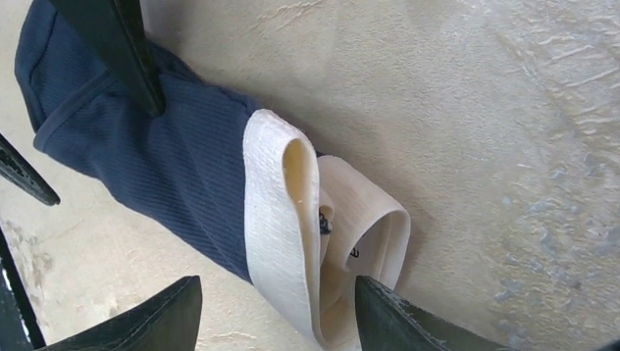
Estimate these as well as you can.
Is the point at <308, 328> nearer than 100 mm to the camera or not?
No.
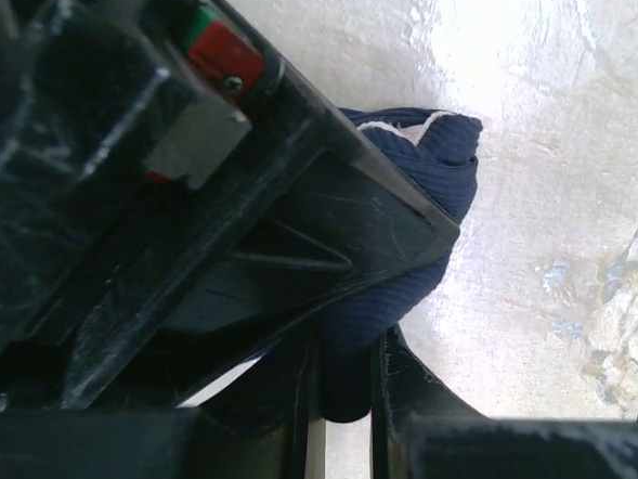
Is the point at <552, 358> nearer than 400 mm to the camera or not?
Yes.
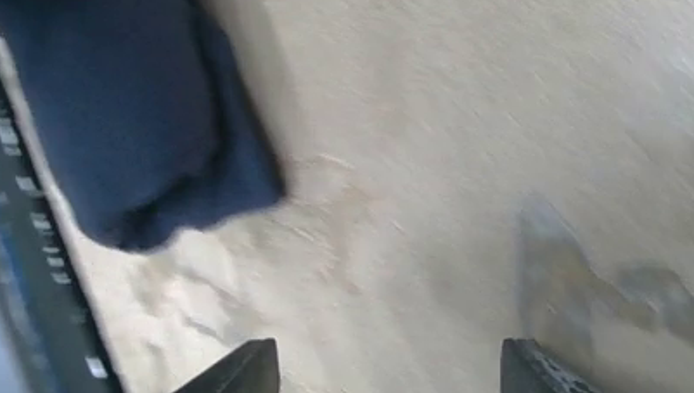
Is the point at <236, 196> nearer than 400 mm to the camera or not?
Yes.
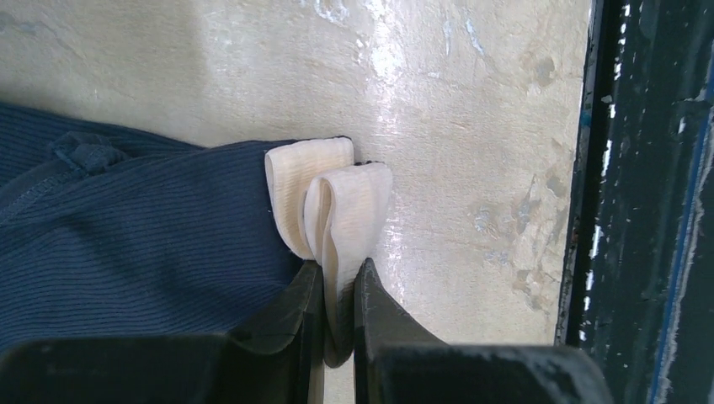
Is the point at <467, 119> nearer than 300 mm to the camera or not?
Yes.
